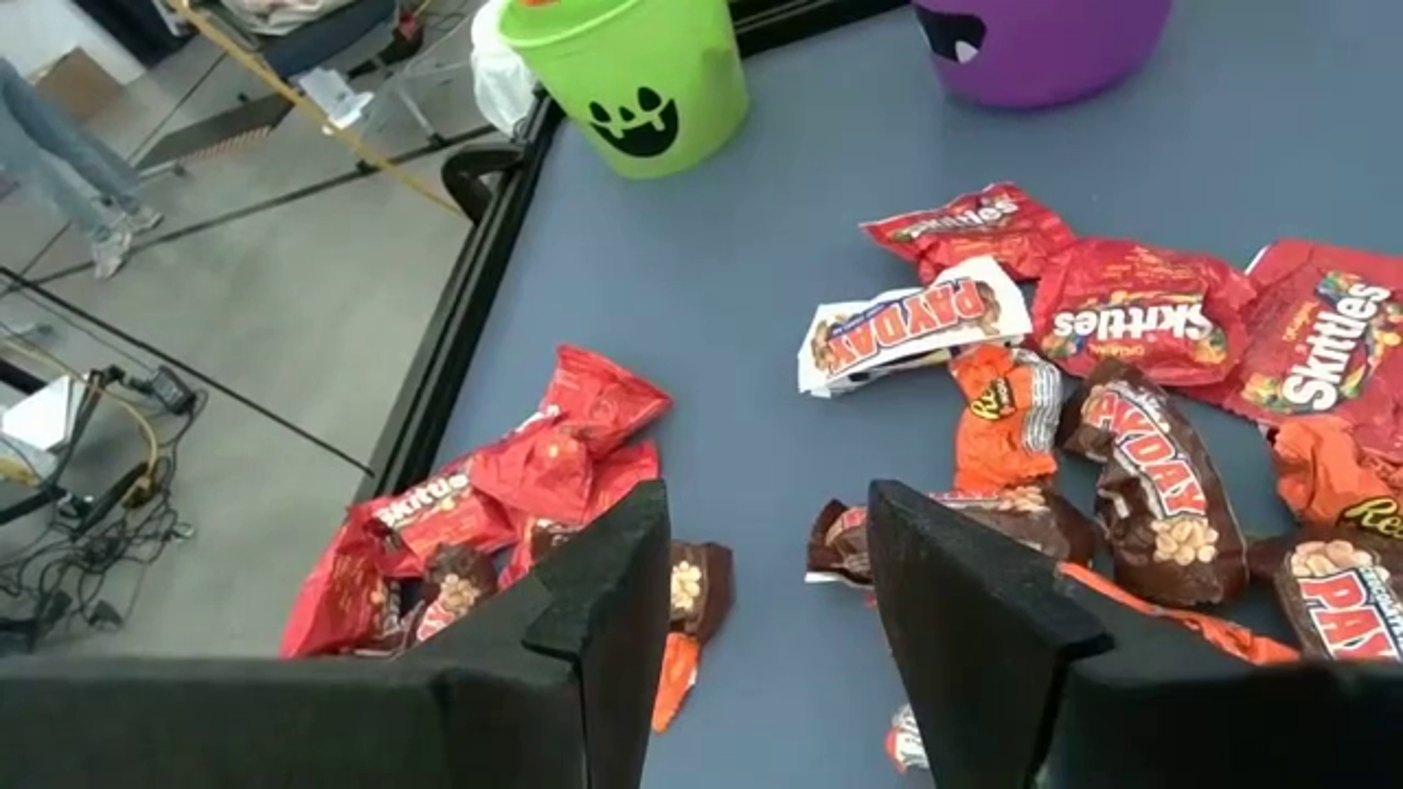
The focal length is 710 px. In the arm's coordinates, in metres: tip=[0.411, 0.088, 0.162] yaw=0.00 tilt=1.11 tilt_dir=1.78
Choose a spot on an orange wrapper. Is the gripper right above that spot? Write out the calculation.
Orange wrapper: at (1011, 382)
Where the gripper would land: (938, 776)
Offset right in the image ≈ 0.057 m
Offset up in the image ≈ 0.124 m
Image right, in the arm's axes = (cos(yaw), sin(yaw)) = (cos(0.00), sin(0.00)) = (1.000, 0.000)
Image up, in the arm's axes = (-sin(yaw), cos(yaw)) = (0.000, 1.000)
Move = offset right × image right + offset up × image up = 0.057 × (1.000, 0.000) + 0.124 × (0.000, 1.000) = (0.057, 0.124) m
Goal = tip + move = (0.411, 0.088) + (0.057, 0.124) = (0.468, 0.212) m
Length of the move = √(0.057² + 0.124²) = 0.136 m
Lined up (within 0.02 m)? 0.136 ≥ 0.02, so no
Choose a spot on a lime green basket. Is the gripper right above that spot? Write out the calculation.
Lime green basket: at (630, 58)
Where the gripper would land: (938, 776)
Offset right in the image ≈ -0.079 m
Offset up in the image ≈ 0.353 m
Image right, in the arm's axes = (cos(yaw), sin(yaw)) = (cos(0.00), sin(0.00)) = (1.000, 0.000)
Image up, in the arm's axes = (-sin(yaw), cos(yaw)) = (0.000, 1.000)
Move = offset right × image right + offset up × image up = -0.079 × (1.000, 0.000) + 0.353 × (0.000, 1.000) = (-0.079, 0.353) m
Goal = tip + move = (0.411, 0.088) + (-0.079, 0.353) = (0.332, 0.441) m
Length of the move = √((-0.079)² + 0.353²) = 0.362 m
Lined up (within 0.02 m)? 0.362 ≥ 0.02, so no
